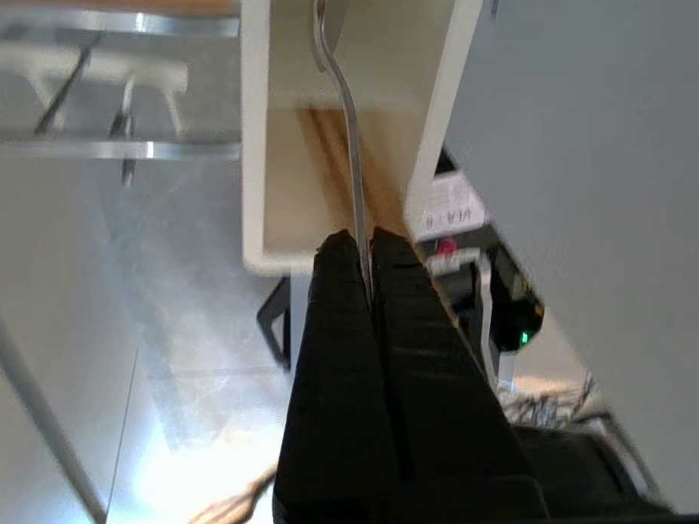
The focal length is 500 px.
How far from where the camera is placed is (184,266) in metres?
0.94

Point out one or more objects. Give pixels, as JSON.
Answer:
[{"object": "silver utensil", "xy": [344, 105]}]

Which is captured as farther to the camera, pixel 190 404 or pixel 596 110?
pixel 190 404

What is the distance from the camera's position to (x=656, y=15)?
0.647 feet

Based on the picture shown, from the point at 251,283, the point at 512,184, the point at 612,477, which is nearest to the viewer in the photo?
the point at 512,184

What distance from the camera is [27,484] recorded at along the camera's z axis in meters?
0.47

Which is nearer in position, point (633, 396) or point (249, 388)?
point (633, 396)

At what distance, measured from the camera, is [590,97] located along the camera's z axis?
0.23m

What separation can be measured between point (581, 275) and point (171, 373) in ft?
3.62

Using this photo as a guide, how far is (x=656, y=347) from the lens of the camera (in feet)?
0.64

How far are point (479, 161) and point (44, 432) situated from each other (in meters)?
0.52

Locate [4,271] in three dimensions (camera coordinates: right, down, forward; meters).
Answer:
(-0.322, 0.009, 0.439)

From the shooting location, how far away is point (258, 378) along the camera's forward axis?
124.3 cm

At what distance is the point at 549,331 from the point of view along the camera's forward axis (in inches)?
33.18

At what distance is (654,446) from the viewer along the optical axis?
19.5 centimetres

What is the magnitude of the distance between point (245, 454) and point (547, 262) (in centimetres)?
144.9

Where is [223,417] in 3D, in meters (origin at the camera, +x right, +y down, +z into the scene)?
(-0.354, 0.435, 1.340)

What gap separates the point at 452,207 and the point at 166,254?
558 mm
